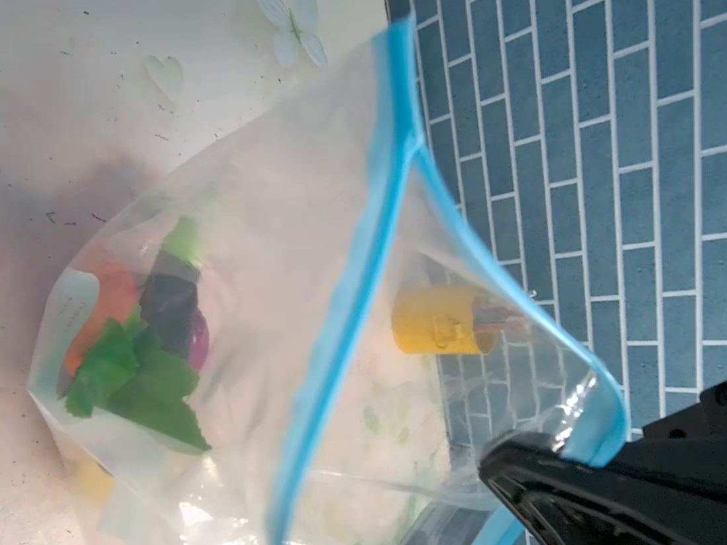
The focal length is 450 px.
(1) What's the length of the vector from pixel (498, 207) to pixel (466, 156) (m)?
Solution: 0.089 m
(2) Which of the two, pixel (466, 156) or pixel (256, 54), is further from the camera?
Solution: Pixel (466, 156)
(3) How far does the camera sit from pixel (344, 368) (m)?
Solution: 0.086 m
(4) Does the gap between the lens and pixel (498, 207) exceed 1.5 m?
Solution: No
